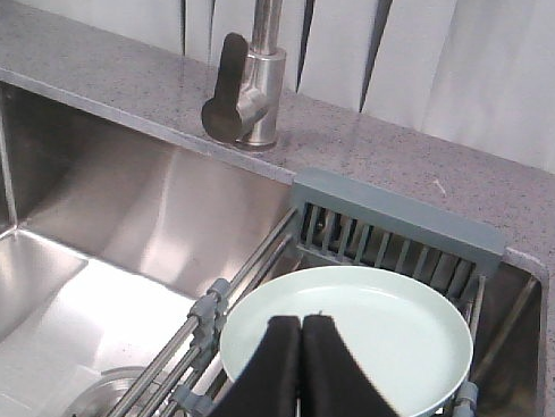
**Question:** Could you estimate how far pixel (538, 121) is from the camera? Give it in millimetres.
**Answer:** 570 mm

**Question:** Could you estimate how far the plate at pixel (372, 330) is from the camera? Give it in millimetres.
**Answer:** 445 mm

**Question:** Could you estimate how far pixel (211, 214) is from the camera? Give it in millimetres.
**Answer:** 580 mm

**Question:** Could you estimate how far pixel (463, 335) is from the camera? Give it in millimetres.
**Answer:** 398 mm

**Question:** Could you estimate how far pixel (2, 142) is from the camera? Give it in millimetres.
**Answer:** 649 mm

